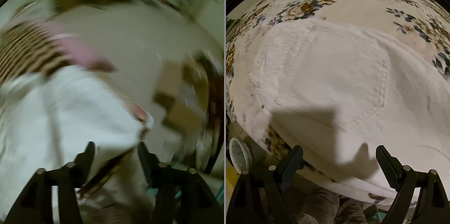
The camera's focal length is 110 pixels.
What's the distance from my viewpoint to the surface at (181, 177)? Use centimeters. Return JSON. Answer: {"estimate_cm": 5}
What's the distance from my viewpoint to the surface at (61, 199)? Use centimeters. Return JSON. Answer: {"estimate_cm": 4}
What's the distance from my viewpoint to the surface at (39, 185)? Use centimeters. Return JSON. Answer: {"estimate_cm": 5}
